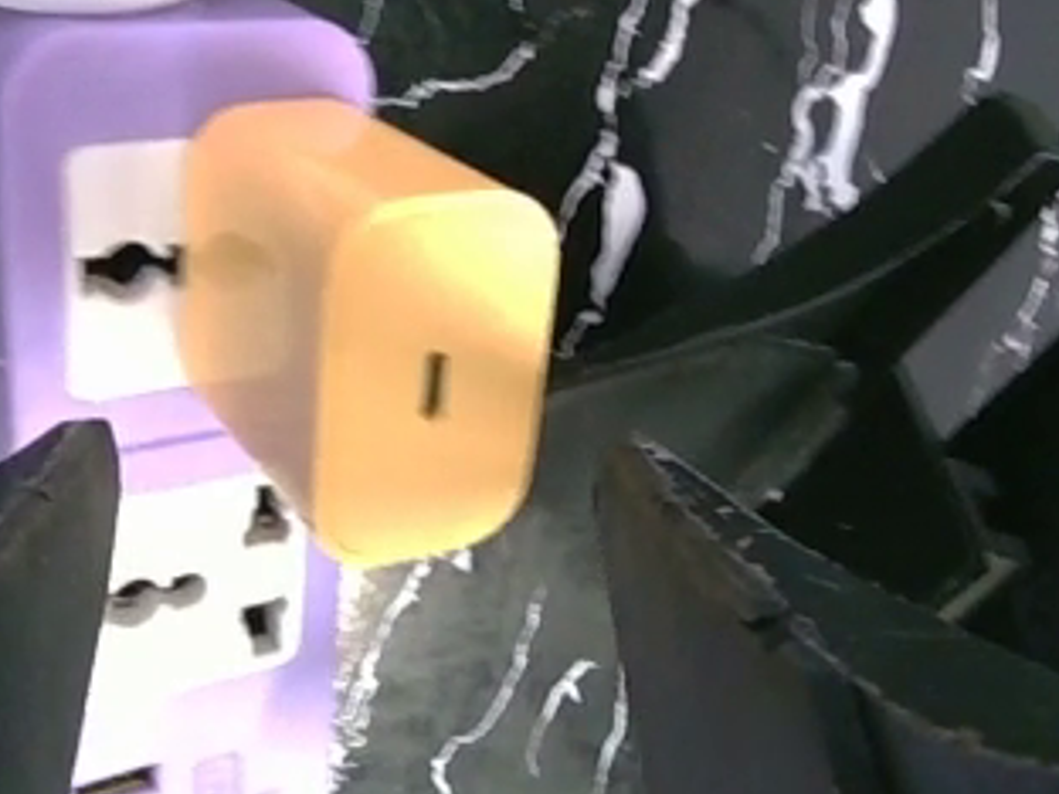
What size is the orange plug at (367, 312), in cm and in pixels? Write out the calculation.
Actual span: about 5.1 cm
Edge pixels: (360, 568), (373, 120)
Span in the image = sqrt((373 - 360)^2 + (568 - 120)^2) = 448 px
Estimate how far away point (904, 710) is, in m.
0.071
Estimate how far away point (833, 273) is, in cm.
22.1
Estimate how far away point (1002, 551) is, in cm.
20.7
